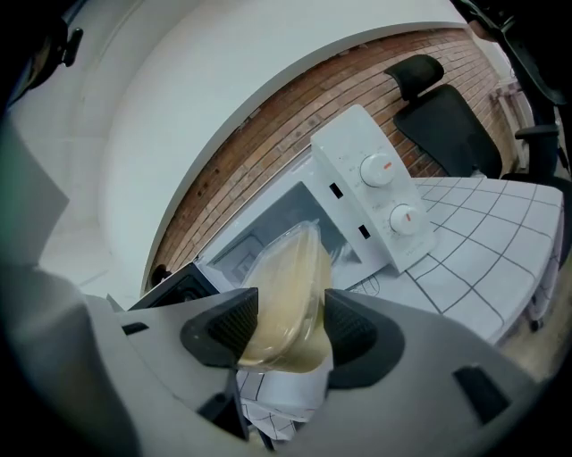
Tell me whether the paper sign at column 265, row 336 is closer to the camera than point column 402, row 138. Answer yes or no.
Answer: not visible
Taking 30 centimeters as the threshold, is the dials at column 380, row 170 beyond it from the camera? Answer yes or no.
Answer: no
